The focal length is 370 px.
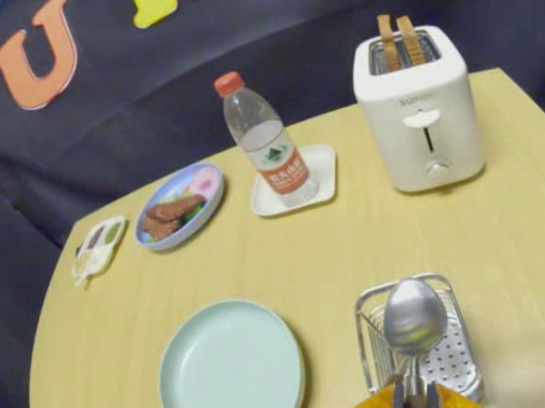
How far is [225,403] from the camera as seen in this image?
346 millimetres

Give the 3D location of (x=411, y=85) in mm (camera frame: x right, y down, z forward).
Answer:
(126, -136, 327)

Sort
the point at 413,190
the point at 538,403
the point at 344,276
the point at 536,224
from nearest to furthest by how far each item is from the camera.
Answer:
the point at 538,403, the point at 536,224, the point at 344,276, the point at 413,190

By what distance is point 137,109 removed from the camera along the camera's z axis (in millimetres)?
859

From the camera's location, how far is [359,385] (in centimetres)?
29.5

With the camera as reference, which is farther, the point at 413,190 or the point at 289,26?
the point at 289,26

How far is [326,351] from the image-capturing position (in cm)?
34.0

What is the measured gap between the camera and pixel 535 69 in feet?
2.069

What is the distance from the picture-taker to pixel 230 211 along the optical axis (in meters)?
0.610

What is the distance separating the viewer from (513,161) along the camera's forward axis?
386mm

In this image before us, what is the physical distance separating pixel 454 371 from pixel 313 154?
44.8 cm

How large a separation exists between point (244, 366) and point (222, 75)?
2.203 feet

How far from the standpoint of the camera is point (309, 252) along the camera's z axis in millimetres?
452

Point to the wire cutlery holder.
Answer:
[372, 346]

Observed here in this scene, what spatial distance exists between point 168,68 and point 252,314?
2.198 feet

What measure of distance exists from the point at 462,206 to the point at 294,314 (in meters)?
0.239

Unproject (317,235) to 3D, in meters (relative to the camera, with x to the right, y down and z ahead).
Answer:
(0.056, 0.046, 0.467)

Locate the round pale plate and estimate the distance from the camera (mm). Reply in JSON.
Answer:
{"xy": [231, 377], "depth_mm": 367}

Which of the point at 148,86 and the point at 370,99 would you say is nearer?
the point at 370,99
